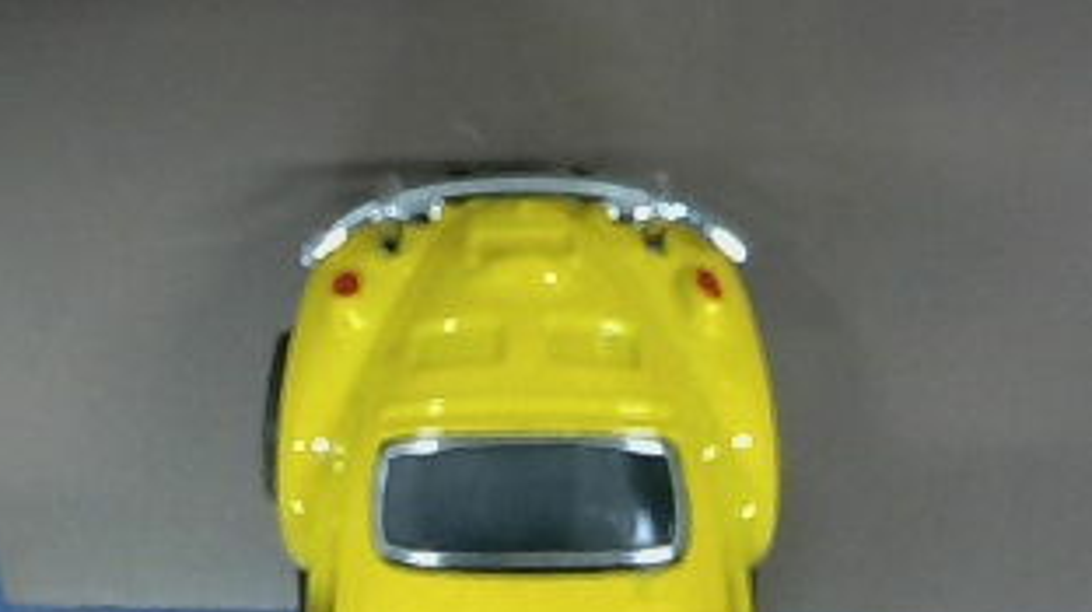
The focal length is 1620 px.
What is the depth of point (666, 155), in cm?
16.3
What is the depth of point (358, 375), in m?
0.147
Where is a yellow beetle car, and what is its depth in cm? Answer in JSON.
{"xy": [516, 421], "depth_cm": 13.9}
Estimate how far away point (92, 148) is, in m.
0.170
